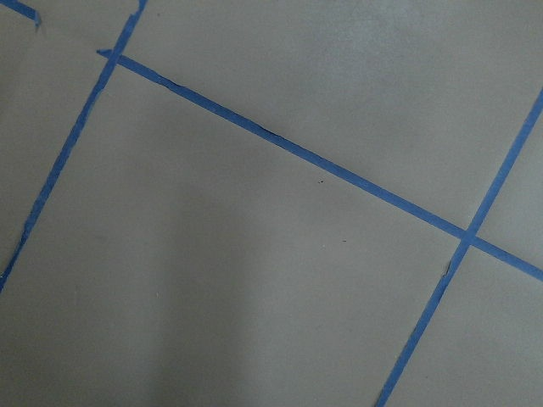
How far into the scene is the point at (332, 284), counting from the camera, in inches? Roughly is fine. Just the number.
16
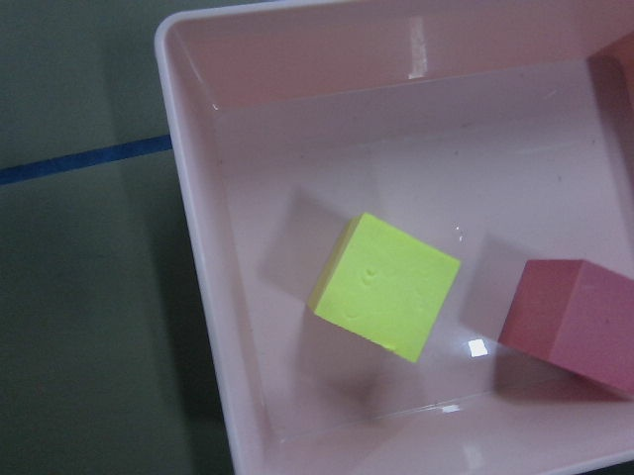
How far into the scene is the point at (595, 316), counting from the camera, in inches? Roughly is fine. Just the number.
10
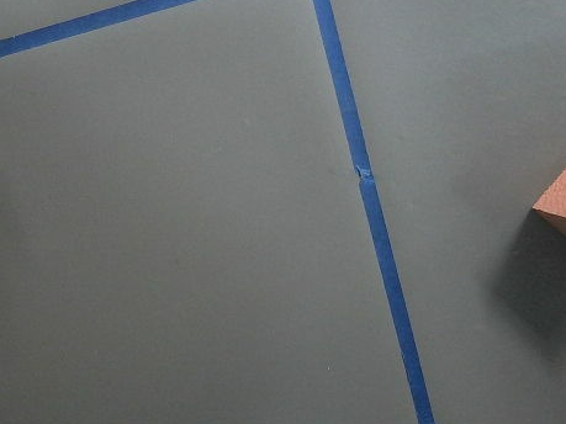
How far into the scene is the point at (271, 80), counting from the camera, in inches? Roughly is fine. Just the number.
14
